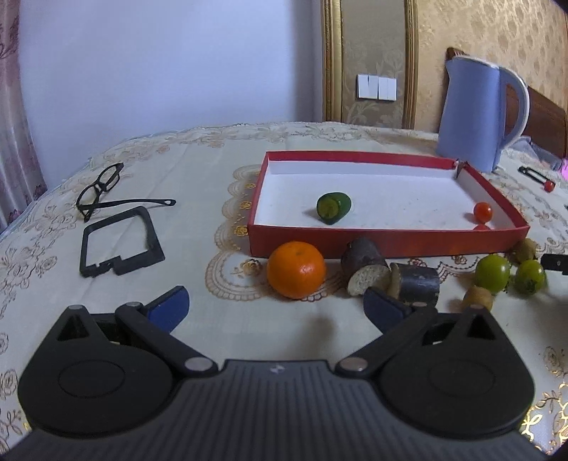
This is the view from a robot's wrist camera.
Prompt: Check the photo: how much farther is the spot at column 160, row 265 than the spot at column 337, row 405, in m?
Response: 0.176 m

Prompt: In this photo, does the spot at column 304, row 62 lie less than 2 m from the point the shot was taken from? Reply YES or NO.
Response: YES

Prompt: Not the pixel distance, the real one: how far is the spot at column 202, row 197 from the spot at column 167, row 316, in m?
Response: 0.236 m

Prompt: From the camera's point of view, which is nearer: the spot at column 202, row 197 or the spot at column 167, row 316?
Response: The spot at column 167, row 316

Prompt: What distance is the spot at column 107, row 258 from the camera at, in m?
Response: 0.228 m

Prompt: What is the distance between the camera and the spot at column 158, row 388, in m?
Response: 0.048 m

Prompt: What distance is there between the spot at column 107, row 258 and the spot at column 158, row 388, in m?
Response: 0.232 m

